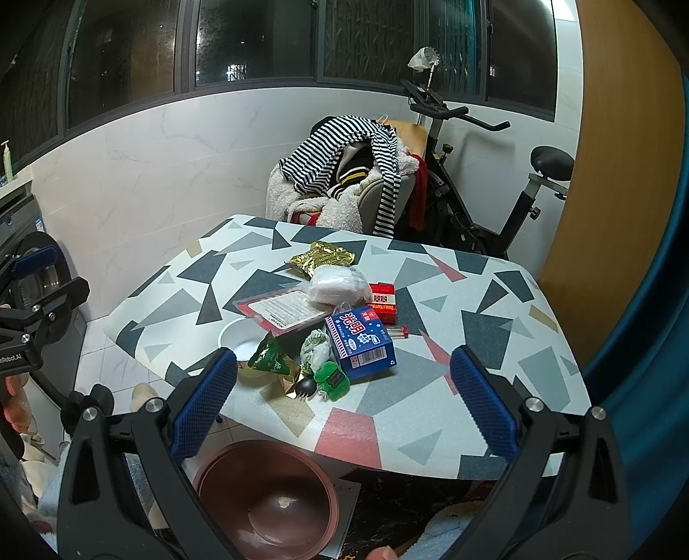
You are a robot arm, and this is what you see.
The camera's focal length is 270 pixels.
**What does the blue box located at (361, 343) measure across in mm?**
83 mm

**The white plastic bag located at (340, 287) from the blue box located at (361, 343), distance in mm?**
114 mm

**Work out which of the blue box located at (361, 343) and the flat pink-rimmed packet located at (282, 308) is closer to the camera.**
the blue box

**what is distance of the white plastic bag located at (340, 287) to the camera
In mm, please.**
448 mm

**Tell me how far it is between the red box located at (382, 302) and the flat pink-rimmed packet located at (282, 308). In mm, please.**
178 mm

